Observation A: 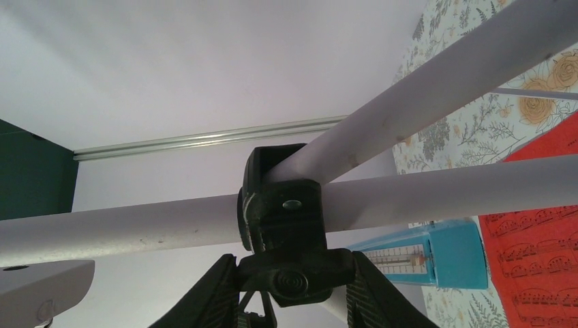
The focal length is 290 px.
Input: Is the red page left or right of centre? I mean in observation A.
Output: right
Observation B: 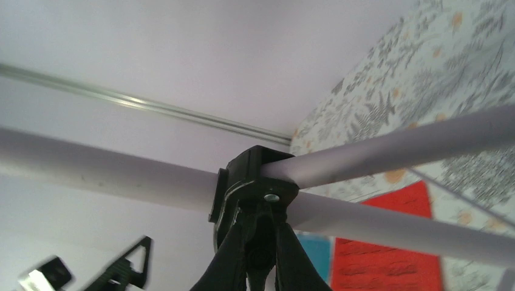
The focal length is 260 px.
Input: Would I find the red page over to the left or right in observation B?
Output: right
